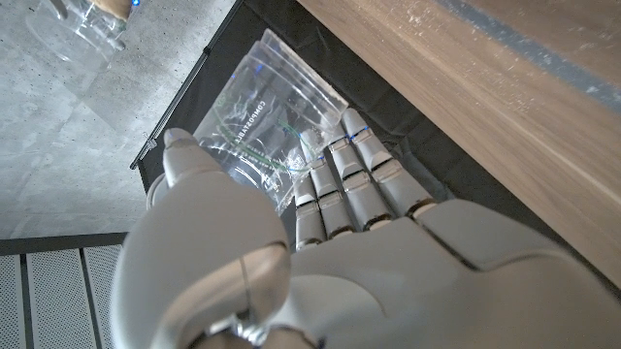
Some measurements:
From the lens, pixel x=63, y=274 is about 1.08 m away.
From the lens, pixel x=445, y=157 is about 0.43 m away.
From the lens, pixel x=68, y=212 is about 1.09 m away.
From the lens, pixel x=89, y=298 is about 1.09 m away.
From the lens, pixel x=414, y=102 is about 0.46 m away.
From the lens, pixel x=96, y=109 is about 0.84 m away.
